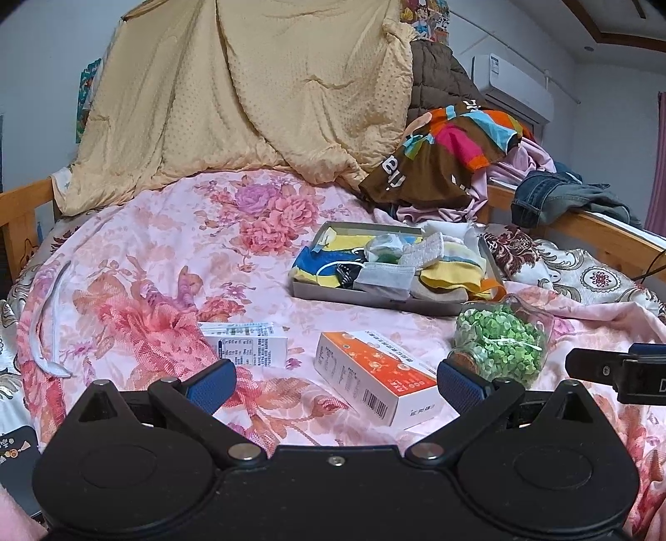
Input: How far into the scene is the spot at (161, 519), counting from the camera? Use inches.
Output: 1.4 in
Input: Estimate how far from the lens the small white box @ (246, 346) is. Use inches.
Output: 12.2 in
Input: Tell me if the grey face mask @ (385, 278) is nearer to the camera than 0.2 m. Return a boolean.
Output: false
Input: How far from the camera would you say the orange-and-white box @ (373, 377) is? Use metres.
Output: 0.259 m
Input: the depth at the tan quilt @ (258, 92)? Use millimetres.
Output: 912 mm
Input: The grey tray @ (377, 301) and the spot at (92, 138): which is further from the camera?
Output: the spot at (92, 138)
